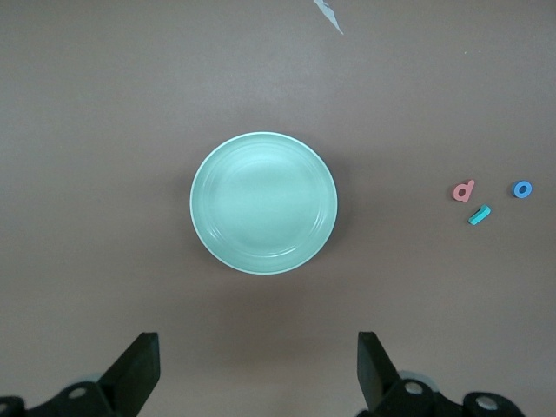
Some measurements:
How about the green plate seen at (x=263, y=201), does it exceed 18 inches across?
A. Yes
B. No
B
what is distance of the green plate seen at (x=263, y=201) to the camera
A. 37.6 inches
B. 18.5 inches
B
